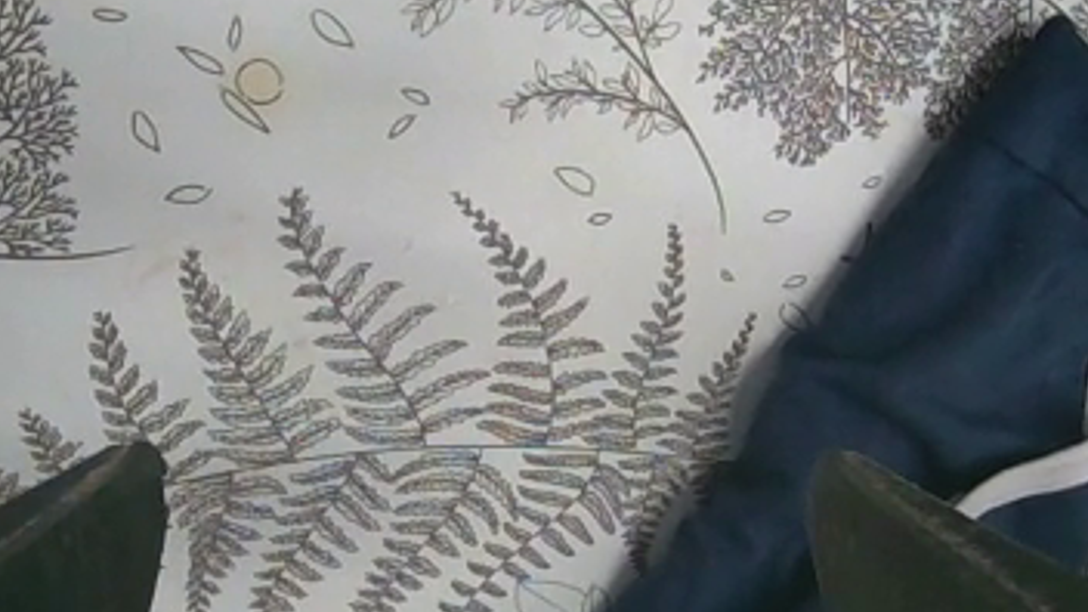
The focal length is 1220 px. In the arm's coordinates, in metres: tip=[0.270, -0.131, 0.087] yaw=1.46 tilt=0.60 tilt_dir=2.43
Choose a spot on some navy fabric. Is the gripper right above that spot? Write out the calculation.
Navy fabric: at (941, 366)
Where the gripper would land: (342, 291)
Gap right in the picture: about 0.114 m
Gap up in the picture: about -0.024 m
Picture right, in the arm's axes = (cos(yaw), sin(yaw)) = (cos(1.46), sin(1.46)) = (0.111, 0.994)
Picture up, in the arm's axes = (-sin(yaw), cos(yaw)) = (-0.994, 0.111)
Move = gap right * picture right + gap up * picture up = 0.114 * (0.111, 0.994) + (-0.024) * (-0.994, 0.111) = (0.037, 0.111) m
New position = tip + move = (0.270, -0.131) + (0.037, 0.111) = (0.307, -0.020) m
Length of the move = sqrt(0.037^2 + 0.111^2) = 0.117 m
Lined up (within 0.02 m)? 0.117 >= 0.02, so no
